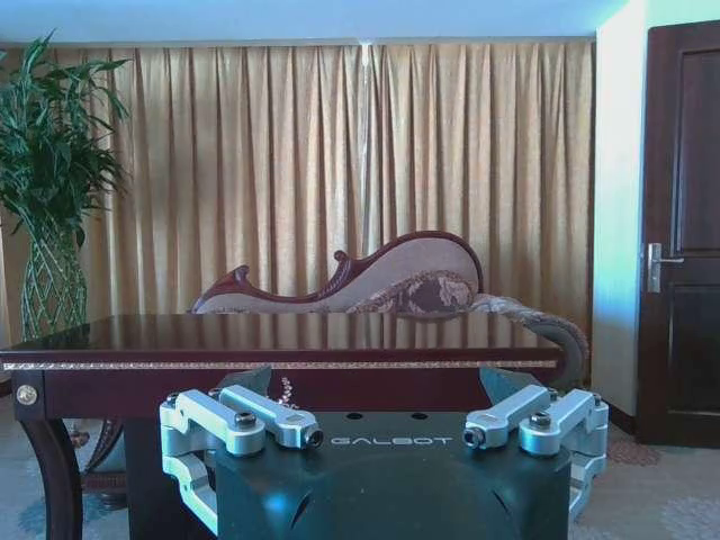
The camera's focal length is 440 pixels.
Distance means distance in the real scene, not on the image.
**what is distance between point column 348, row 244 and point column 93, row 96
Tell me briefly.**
Looks like 2.01 meters.

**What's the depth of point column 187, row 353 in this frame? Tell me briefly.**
Somewhere near 0.92 meters.

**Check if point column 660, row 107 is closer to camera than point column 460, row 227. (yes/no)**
Yes

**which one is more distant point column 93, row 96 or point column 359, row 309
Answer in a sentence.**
My answer is point column 93, row 96.

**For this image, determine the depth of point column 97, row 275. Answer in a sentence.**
I'd say 3.07 meters.

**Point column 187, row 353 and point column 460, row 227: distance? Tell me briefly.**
Close to 2.46 meters.

